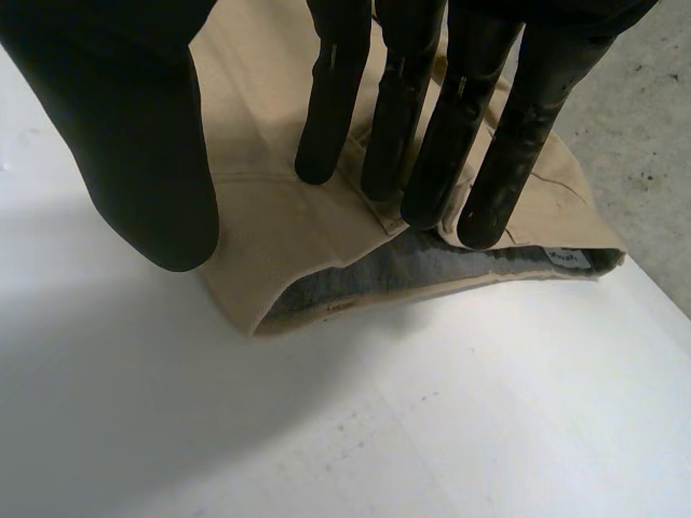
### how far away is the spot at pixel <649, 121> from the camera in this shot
~51.7 cm.

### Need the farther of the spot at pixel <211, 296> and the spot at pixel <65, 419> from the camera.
The spot at pixel <211, 296>.

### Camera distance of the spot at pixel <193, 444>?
~9.8 cm.

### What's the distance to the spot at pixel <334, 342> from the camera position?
~13.9 cm.

